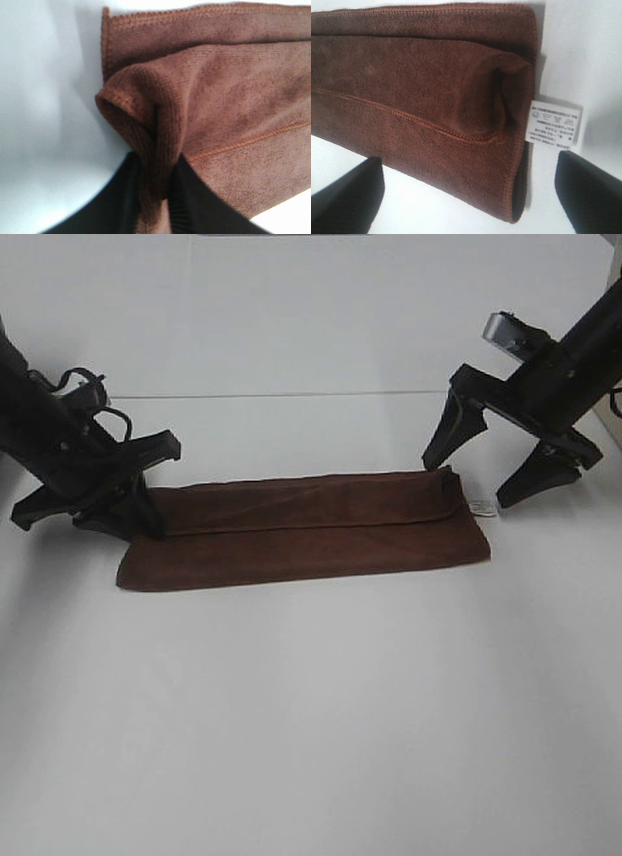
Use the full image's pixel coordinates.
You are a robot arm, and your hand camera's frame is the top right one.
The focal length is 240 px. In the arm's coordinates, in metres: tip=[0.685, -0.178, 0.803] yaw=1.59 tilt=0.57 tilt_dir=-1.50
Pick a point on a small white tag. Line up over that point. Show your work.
Small white tag: pixel (555, 124)
Spot straight below the gripper: (510, 127)
Gap right in the image ≈ 0.028 m
Gap up in the image ≈ 0.010 m
Image right, in the arm's axes = (cos(yaw), sin(yaw)) = (cos(1.59), sin(1.59)) = (-0.019, 1.000)
Image up, in the arm's axes = (-sin(yaw), cos(yaw)) = (-1.000, -0.019)
Move = gap right × image right + gap up × image up = 0.028 × (-0.019, 1.000) + 0.010 × (-1.000, -0.019) = (-0.011, 0.028) m
Target = tip + move = (0.685, -0.178) + (-0.011, 0.028) = (0.674, -0.150) m
Distance to move = √((-0.011)² + 0.028²) = 0.030 m
Lined up before the move (within 0.02 m)? 0.030 ≥ 0.02, so no
